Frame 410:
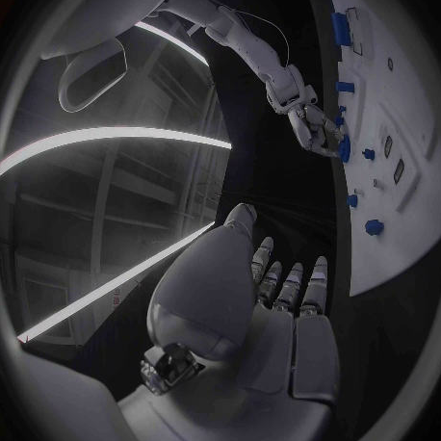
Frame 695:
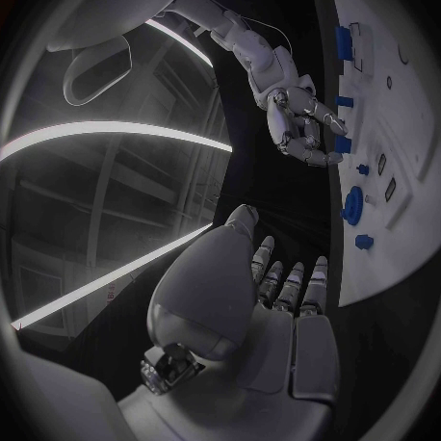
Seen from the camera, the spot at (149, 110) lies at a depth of 1.84 metres.
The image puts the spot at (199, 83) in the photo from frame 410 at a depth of 2.52 metres.
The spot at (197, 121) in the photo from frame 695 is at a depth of 2.66 metres.
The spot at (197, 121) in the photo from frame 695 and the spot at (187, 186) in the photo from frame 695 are 1.31 metres apart.
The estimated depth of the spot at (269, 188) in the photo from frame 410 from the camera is 1.19 metres.
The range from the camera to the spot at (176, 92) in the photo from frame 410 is 2.19 metres.
